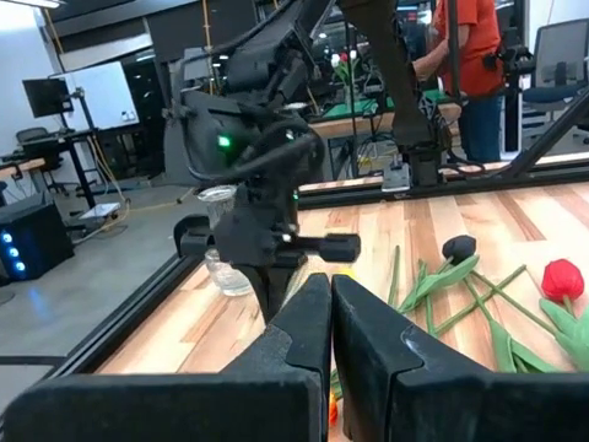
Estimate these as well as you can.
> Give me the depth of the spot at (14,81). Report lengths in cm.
456
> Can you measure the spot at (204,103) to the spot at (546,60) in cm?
440
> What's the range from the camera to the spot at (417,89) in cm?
64
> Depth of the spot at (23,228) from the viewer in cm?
302
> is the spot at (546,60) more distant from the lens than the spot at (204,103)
yes
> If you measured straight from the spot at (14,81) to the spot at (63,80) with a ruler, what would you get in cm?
153
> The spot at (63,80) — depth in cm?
360
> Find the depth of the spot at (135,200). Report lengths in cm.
494
